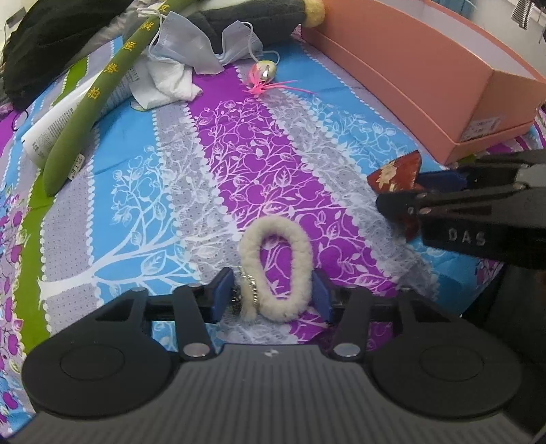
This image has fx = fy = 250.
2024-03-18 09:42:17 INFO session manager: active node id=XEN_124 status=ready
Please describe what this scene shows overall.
A black gripper reaches in from the bottom over a patterned fabric with blue, purple, green and silvery stripes, with a cream fuzzy loop between its fingers. Another black gripper comes in from the right and holds a small reddish-brown item. A pinkish-brown box sits at the upper right, and a long green item, some pale grey material and other small things lie towards the top.
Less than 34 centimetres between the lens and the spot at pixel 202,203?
yes
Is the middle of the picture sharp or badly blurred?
Fairly sharp
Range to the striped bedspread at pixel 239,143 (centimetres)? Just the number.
23.1
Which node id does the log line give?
The node id in the log line is XEN_124.
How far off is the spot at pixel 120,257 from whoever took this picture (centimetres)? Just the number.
17.0
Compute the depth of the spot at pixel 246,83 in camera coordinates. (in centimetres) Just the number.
28.9
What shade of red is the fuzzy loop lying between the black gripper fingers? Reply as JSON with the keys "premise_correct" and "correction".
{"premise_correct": false, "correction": "The fuzzy loop is cream or beige, not red."}
